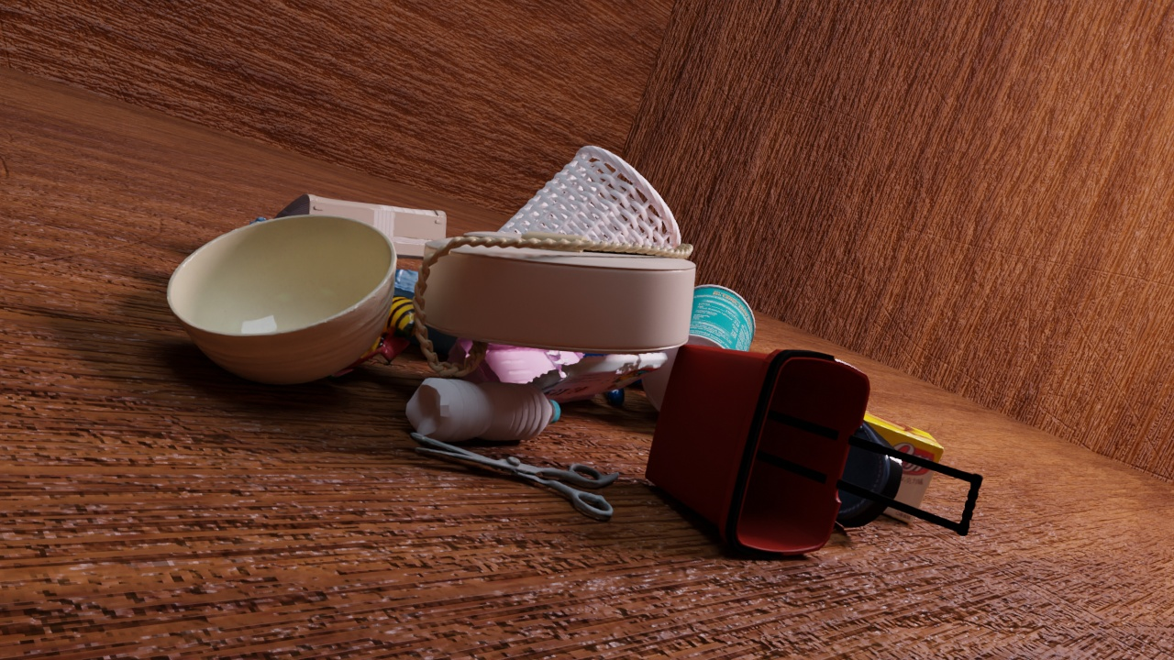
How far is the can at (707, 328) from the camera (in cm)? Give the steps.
Edge pixels: (641, 380), (750, 306)
True span: about 14.1 cm
Apparent span = sqrt((750 - 641)^2 + (380 - 306)^2) = 132 px
Focal length: about 840 px
Depth = focal length * true span / apparent span = 840 * 14.1 / 132 = 89.7 cm
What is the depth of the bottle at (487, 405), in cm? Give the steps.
Edge pixels: (406, 405), (552, 416)
True span: about 10.8 cm
Apparent span = sqrt((552 - 406)^2 + (416 - 405)^2) = 146 px
Depth = focal length * true span / apparent span = 840 * 10.8 / 146 = 62.1 cm
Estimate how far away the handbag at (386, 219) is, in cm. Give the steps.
Edge pixels: (276, 215), (445, 237)
True span: about 20.1 cm
Apparent span = sqrt((445 - 276)^2 + (237 - 215)^2) = 170 px
Depth = focal length * true span / apparent span = 840 * 20.1 / 170 = 99.3 cm
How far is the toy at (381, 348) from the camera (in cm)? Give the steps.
Edge pixels: (402, 295), (339, 376)
True span: about 8.1 cm
Apparent span = sqrt((402 - 339)^2 + (376 - 295)^2) = 103 px
Depth = focal length * true span / apparent span = 840 * 8.1 / 103 = 66.1 cm
